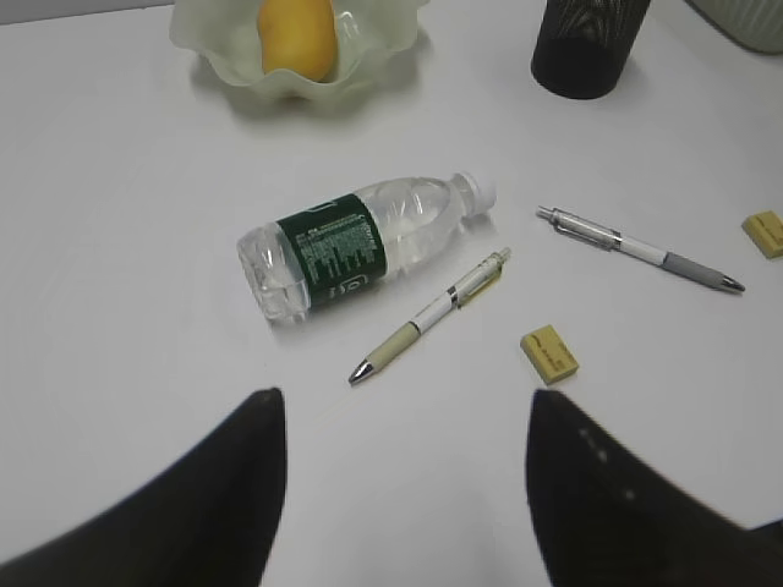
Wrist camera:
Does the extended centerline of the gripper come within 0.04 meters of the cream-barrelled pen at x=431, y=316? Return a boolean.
false

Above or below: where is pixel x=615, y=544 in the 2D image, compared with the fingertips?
below

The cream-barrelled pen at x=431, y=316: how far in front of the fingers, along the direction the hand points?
10.0 inches

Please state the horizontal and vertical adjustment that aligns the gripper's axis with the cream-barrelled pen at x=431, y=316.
right: 0.8 inches, down: 3.6 inches

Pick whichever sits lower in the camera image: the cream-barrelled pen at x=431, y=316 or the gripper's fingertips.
the gripper's fingertips

